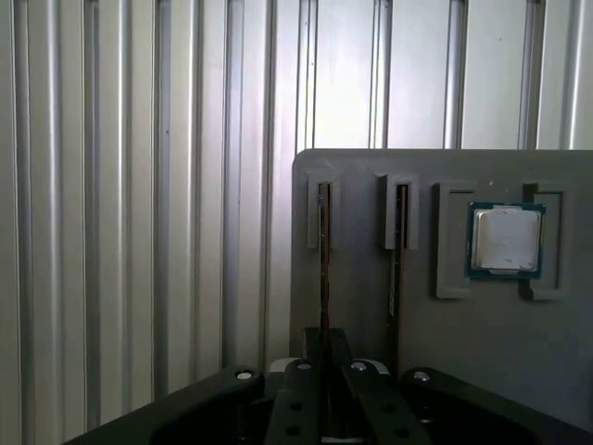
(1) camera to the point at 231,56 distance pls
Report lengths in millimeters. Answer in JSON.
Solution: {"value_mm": 198}
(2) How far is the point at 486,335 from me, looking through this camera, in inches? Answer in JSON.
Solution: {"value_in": 7.5}
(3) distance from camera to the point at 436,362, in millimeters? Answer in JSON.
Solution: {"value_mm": 192}
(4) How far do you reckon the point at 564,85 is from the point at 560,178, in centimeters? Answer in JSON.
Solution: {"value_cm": 4.9}
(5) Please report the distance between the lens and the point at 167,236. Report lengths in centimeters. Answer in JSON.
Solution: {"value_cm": 20.4}
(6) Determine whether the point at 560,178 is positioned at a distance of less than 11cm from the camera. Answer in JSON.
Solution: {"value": false}
